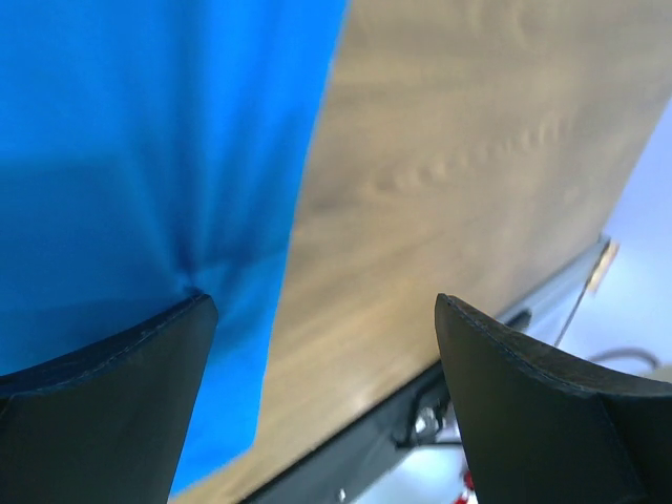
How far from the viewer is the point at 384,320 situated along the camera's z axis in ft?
0.850

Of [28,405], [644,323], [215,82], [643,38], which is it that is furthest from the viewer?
[644,323]

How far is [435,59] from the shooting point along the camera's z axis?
17.0cm

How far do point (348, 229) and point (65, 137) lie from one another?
0.382ft

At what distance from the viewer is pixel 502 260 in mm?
349

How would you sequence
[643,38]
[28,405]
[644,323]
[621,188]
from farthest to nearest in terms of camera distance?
[644,323], [621,188], [643,38], [28,405]

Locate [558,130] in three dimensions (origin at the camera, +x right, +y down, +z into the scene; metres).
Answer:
(0.155, -0.090, 0.289)

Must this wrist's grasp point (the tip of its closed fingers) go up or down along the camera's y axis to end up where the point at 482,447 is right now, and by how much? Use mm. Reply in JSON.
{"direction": "down", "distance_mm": 32}

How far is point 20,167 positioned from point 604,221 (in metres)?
0.606

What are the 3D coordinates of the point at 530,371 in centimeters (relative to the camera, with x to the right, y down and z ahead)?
(3.7, 2.2, 7.9)

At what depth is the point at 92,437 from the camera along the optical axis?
0.078 meters

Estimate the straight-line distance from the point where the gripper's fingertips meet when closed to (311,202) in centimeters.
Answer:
4.2

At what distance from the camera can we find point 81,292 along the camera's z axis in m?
0.115

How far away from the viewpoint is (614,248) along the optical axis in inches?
23.26

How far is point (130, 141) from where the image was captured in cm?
10.5

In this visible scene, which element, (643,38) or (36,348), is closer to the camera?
(36,348)

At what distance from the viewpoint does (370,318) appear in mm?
245

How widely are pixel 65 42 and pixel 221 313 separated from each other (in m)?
0.097

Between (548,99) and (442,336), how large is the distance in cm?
19.6

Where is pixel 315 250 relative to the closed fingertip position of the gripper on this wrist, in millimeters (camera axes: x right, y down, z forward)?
(-4, -20, 31)

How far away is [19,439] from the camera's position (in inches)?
2.37

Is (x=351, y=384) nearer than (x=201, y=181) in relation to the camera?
No

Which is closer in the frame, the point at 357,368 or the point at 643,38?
the point at 357,368

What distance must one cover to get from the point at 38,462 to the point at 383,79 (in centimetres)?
15.2

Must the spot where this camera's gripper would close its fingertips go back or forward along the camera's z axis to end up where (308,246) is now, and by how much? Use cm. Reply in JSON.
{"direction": "forward", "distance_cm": 2.7}

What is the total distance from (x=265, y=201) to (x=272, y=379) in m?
0.105

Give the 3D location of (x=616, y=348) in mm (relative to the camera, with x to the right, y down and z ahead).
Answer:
(430, 139, 629)
